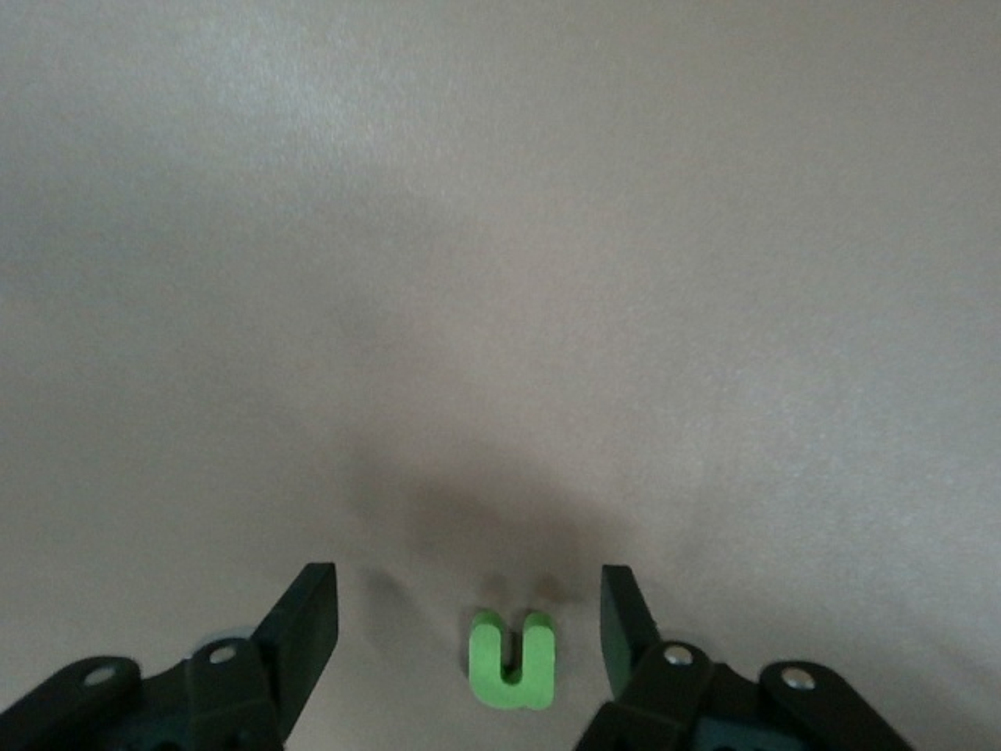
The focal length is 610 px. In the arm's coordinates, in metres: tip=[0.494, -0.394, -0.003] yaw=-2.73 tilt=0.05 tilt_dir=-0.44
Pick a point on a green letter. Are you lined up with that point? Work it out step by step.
Green letter: at (538, 664)
Where the gripper would land: (467, 610)
Offset right in the image ≈ 0.018 m
Offset up in the image ≈ -0.010 m
Image right, in the arm's axes = (cos(yaw), sin(yaw)) = (cos(-2.73), sin(-2.73)) = (-0.916, -0.400)
Image up, in the arm's axes = (-sin(yaw), cos(yaw)) = (0.400, -0.916)
Move = offset right × image right + offset up × image up = 0.018 × (-0.916, -0.400) + (-0.010) × (0.400, -0.916) = (-0.020, 0.002) m
Goal = tip + move = (0.494, -0.394) + (-0.020, 0.002) = (0.474, -0.392) m
Length of the move = √((-0.020)² + 0.002²) = 0.02010 m
Lined up (within 0.02 m)? 0.02010 ≥ 0.02, so no
